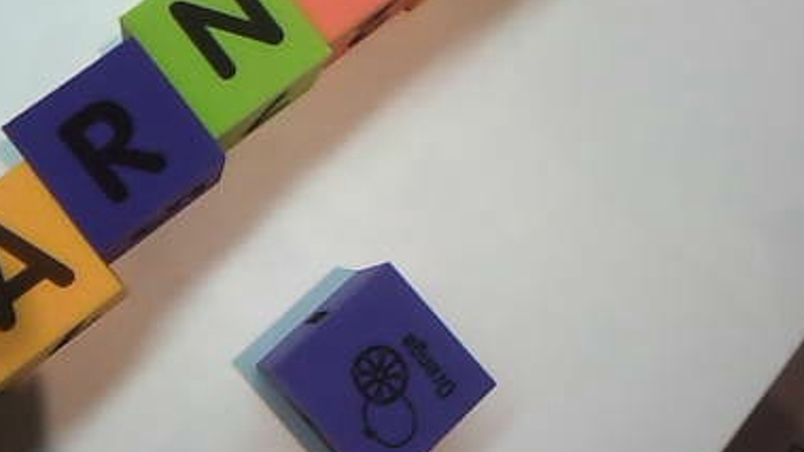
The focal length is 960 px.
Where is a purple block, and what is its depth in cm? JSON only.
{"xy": [376, 374], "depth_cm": 29.7}
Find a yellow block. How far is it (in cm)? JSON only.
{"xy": [5, 274], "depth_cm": 28.9}
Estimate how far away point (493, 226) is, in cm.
36.4
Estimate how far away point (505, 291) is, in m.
0.360
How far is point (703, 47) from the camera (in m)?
0.389
